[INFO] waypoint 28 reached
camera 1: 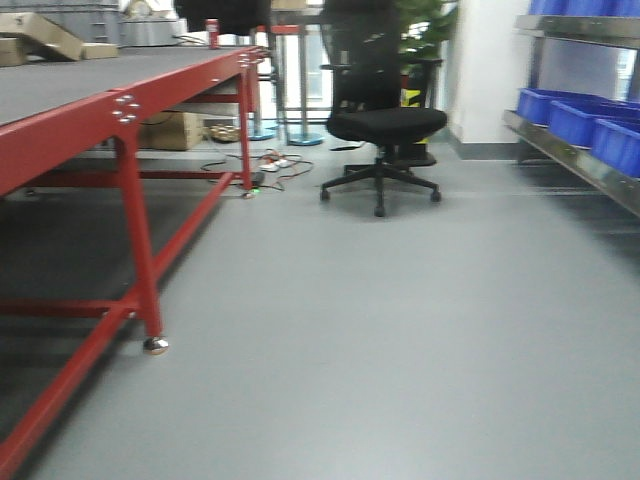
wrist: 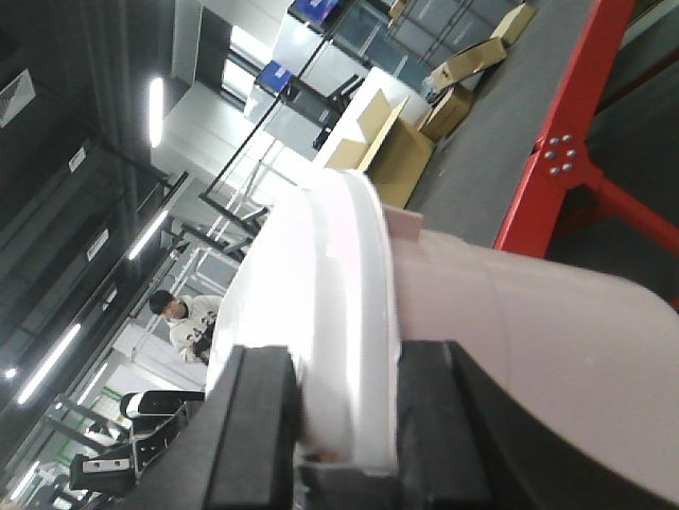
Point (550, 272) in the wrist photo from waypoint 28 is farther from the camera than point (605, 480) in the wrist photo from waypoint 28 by 106 millimetres.
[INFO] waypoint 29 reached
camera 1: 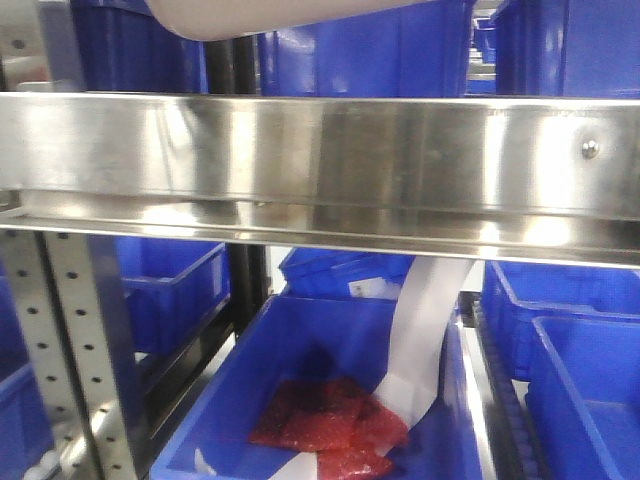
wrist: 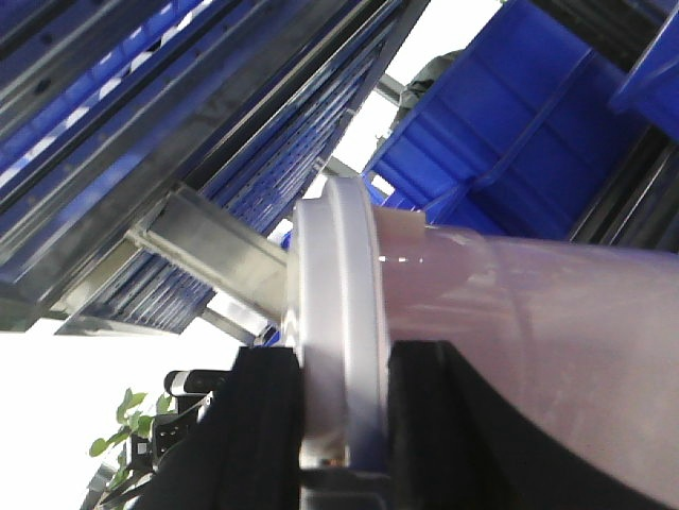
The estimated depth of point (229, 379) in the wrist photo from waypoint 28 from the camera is 97 millimetres.
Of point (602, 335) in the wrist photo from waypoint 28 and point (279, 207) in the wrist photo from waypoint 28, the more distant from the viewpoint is point (279, 207) in the wrist photo from waypoint 28.
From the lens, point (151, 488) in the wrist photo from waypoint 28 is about 72 millimetres away.
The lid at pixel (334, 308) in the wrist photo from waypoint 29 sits 116 millimetres from the camera.
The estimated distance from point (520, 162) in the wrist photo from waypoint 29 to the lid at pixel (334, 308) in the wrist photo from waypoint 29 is 757 millimetres.
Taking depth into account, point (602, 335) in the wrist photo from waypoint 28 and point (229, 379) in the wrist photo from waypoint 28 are 117 millimetres apart.
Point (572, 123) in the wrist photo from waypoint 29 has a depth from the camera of 827 millimetres.
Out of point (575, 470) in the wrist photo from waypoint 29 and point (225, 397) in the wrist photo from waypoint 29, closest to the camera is point (575, 470) in the wrist photo from waypoint 29.
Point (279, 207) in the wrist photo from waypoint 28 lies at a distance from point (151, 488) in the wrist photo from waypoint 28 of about 129 millimetres.
